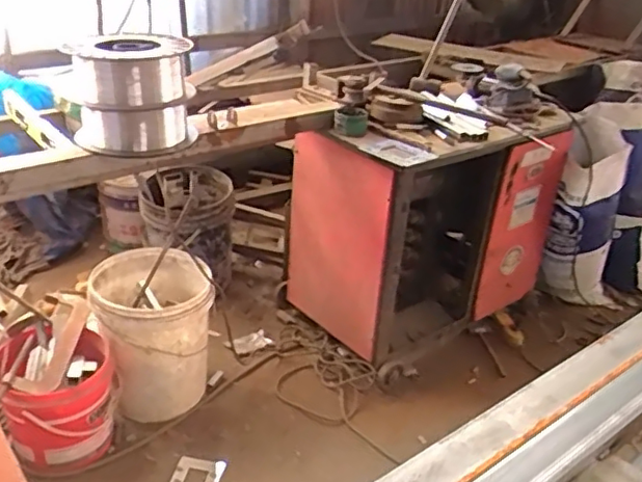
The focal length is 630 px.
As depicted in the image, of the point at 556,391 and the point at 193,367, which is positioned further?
the point at 193,367

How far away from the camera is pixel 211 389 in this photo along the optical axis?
170.6 cm

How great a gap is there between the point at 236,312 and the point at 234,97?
763 mm

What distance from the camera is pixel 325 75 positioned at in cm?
210.2

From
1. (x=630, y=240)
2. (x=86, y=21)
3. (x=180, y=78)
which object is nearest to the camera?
(x=180, y=78)

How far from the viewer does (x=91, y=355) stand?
148.3 cm

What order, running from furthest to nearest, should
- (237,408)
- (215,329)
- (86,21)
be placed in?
(86,21), (215,329), (237,408)

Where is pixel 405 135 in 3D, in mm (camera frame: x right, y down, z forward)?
(210, -261, 1560)

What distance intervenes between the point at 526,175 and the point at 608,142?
1.181 ft

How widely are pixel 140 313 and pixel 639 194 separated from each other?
162.9cm

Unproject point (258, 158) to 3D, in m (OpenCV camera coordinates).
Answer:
(-0.254, -0.334, 2.546)

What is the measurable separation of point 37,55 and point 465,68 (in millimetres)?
1615

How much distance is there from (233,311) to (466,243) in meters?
0.794

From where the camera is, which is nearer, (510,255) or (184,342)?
(184,342)

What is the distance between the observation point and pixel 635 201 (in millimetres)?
2080

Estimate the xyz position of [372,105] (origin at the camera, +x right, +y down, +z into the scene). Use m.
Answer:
(0.137, -0.362, 1.684)

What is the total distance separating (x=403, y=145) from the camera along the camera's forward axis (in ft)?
5.028

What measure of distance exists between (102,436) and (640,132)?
74.64 inches

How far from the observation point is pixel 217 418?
1.605 meters

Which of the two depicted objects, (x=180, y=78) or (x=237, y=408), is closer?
(x=180, y=78)

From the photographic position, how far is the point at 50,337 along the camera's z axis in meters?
1.485

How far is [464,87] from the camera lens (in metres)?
1.925

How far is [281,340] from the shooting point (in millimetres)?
1908
